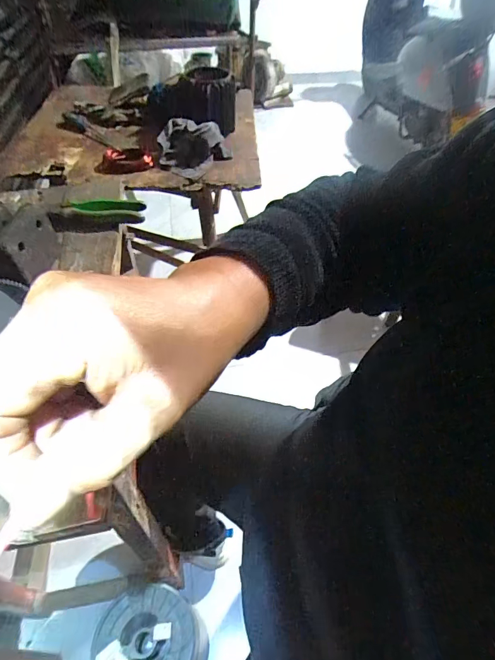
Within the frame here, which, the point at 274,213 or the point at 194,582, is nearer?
the point at 274,213

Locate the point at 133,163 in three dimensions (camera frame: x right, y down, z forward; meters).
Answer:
(-0.310, -0.453, 1.059)

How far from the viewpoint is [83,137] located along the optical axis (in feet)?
3.897

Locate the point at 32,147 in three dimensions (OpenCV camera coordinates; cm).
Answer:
(-62.0, -52.7, 112.2)

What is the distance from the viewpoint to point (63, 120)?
1.207 meters

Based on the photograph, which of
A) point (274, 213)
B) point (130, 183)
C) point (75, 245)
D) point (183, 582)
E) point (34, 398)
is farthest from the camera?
point (130, 183)

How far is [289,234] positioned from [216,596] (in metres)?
0.912

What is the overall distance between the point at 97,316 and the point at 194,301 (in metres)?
0.058

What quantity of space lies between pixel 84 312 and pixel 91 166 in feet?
3.427

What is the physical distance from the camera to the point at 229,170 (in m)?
1.041

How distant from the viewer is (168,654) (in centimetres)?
67.6

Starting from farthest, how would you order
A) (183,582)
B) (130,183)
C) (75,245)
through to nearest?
(130,183), (183,582), (75,245)

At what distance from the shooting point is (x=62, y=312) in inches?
5.58

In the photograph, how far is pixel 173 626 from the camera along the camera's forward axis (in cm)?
70.2

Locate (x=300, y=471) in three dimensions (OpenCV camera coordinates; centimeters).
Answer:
(5.3, 14.4, 39.4)

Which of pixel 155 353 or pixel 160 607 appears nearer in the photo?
pixel 155 353

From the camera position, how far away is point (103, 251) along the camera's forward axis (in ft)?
1.889

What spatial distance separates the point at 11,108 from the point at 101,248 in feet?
5.936

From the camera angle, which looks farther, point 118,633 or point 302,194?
point 118,633

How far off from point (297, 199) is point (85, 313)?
223 mm

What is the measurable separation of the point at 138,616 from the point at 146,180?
95.7 cm

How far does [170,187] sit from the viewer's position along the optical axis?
39.94 inches

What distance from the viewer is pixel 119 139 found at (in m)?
1.180
